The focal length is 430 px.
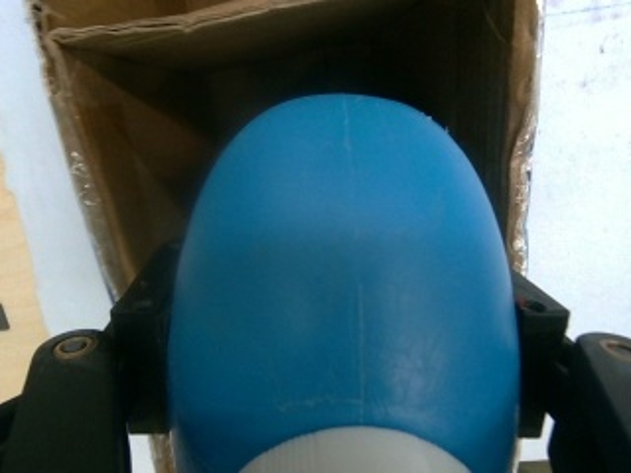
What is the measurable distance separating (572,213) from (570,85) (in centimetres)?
7.7

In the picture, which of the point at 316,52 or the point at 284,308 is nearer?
the point at 284,308

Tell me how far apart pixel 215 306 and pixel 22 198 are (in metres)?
0.27

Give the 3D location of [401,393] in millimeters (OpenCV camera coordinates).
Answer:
(12, 22, 62)

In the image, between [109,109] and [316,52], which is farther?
[316,52]

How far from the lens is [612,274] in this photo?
0.969 feet

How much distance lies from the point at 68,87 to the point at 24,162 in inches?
8.48

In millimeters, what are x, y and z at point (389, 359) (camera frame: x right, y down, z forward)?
(11, 18, 63)

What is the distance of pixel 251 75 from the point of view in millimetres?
240

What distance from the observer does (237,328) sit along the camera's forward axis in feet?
0.21

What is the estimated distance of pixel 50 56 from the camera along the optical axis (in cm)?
8.8

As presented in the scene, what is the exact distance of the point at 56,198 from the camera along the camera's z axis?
0.27 meters

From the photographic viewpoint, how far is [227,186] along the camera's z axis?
7.8 centimetres

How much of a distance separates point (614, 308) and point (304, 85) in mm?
251

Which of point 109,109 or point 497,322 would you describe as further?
point 109,109

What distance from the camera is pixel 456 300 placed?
0.07m

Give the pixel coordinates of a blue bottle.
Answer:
[346,286]

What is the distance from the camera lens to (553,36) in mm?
251

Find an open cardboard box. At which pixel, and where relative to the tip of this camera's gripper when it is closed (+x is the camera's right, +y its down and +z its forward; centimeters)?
[144,148], offset (-5.6, -3.5, 2.2)
